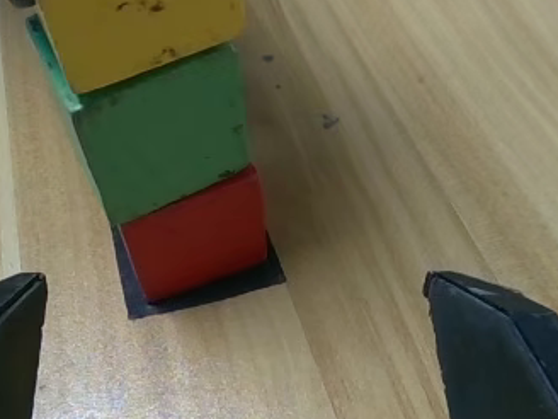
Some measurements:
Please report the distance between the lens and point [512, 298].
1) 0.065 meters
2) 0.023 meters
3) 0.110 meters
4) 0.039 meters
3) 0.110 meters
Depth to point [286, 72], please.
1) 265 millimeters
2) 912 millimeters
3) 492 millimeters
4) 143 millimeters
1) 265 millimeters
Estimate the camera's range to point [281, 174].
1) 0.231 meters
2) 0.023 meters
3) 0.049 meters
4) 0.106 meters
1) 0.231 meters
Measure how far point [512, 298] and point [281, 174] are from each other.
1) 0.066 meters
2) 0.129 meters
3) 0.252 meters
2) 0.129 meters
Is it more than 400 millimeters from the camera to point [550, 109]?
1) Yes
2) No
2) No
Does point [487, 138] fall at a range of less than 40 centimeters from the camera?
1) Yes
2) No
1) Yes
